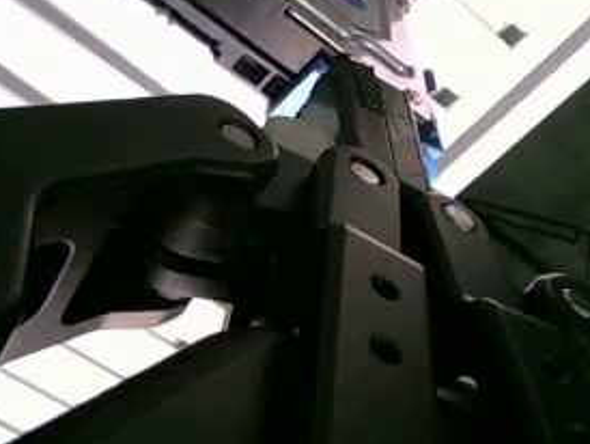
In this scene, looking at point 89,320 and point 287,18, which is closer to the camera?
point 89,320

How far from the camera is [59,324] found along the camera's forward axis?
0.108 meters

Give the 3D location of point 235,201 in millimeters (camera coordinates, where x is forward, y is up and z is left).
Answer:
(112, 3, 8)

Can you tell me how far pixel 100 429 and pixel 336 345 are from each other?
24 millimetres

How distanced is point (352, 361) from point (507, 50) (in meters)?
0.308

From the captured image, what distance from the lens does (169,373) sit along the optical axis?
80 mm

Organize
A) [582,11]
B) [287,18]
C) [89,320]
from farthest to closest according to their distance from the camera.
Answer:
[582,11] > [287,18] > [89,320]

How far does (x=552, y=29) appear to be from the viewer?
1.173 ft

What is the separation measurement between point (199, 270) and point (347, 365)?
0.040 m

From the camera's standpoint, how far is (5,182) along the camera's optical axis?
0.286 feet

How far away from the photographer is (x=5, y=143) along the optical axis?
0.092m

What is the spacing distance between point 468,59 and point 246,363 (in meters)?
0.306

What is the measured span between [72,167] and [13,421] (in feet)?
1.483

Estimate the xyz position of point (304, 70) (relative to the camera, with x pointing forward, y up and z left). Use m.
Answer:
(0.200, 0.036, -0.002)

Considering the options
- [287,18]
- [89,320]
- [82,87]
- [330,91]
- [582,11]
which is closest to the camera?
[89,320]

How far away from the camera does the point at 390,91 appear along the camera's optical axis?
15.4 cm

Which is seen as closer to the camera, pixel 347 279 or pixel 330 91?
pixel 347 279

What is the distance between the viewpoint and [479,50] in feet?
1.196

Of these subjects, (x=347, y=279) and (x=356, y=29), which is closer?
(x=347, y=279)

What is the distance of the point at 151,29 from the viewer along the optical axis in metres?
0.361

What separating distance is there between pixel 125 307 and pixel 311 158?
3.5 centimetres

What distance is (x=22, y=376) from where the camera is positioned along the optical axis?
0.483 m

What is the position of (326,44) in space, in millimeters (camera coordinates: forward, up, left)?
(198, 42, -7)
